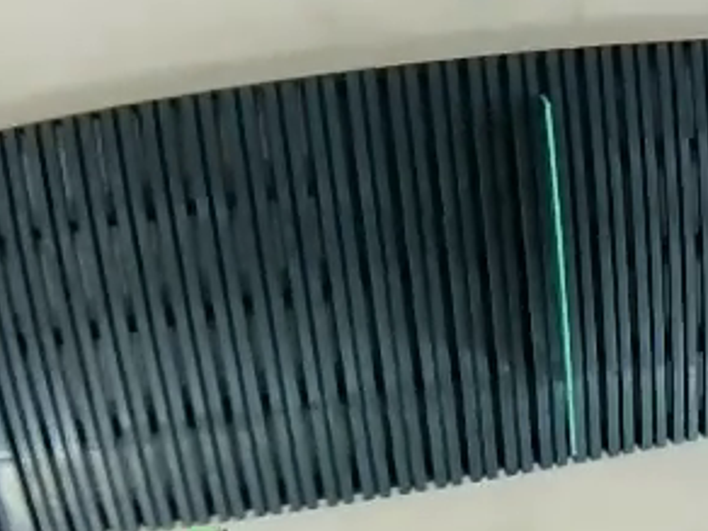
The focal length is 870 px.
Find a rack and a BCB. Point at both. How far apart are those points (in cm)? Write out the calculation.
Rack: pixel (287, 321), depth ≈ 34.2 cm
BCB: pixel (563, 282), depth ≈ 35.2 cm
Gap across the image ≈ 11.2 cm
Depth gap = 35.2 − 34.2 = 1.0 cm
Total distance = √(gap across the image² + depth gap²) = √(11.2² + 1.0²) = 11.2 cm
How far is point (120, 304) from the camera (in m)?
0.327
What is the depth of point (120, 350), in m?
0.331
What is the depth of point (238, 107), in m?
0.317
